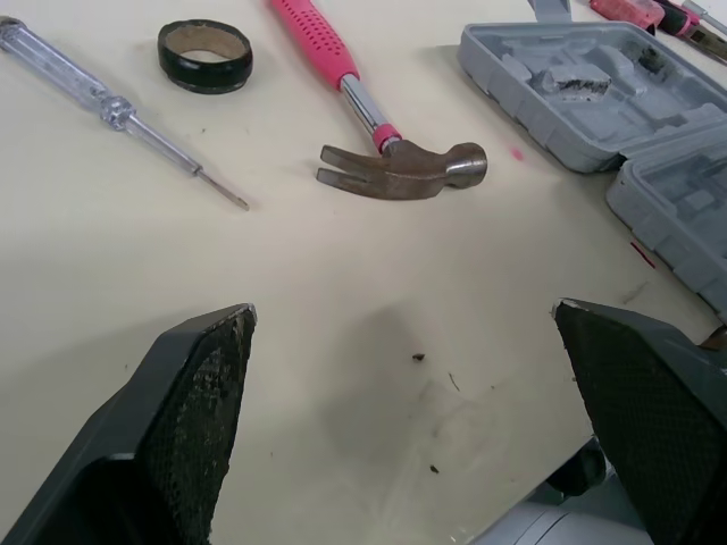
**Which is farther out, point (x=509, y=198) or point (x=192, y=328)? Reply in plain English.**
Given point (x=509, y=198) and point (x=192, y=328), the farther one from the lens is point (x=509, y=198).

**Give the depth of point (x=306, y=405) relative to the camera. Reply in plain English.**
The distance between the lens and point (x=306, y=405) is 12.5cm.

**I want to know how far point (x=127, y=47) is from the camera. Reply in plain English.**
The distance between the lens and point (x=127, y=47) is 18.5cm.

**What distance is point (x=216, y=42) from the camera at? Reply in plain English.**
Point (x=216, y=42) has a depth from the camera of 19.6cm.

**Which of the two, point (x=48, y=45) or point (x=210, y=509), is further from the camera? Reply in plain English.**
As for point (x=48, y=45) and point (x=210, y=509), the farther away is point (x=48, y=45).

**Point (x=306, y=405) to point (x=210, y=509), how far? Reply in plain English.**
The estimated distance from point (x=210, y=509) to point (x=306, y=405) is 5.4cm.

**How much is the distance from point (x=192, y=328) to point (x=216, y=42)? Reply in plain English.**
The distance separating point (x=192, y=328) and point (x=216, y=42) is roughly 16.7cm.

